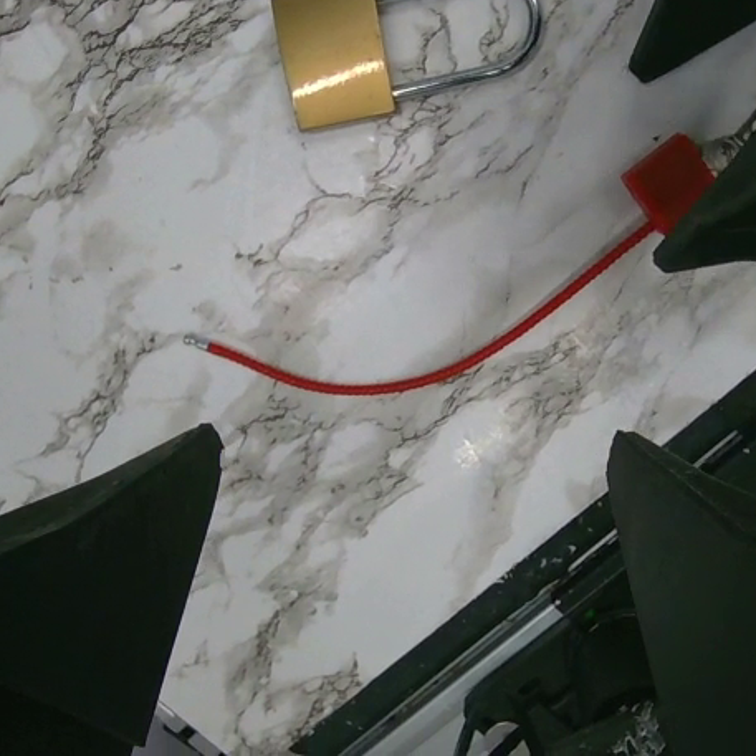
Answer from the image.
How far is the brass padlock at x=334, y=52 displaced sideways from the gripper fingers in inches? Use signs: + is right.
-1.6
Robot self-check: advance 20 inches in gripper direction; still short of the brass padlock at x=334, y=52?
No
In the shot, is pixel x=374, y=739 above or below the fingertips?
Below
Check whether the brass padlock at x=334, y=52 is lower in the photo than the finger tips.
No
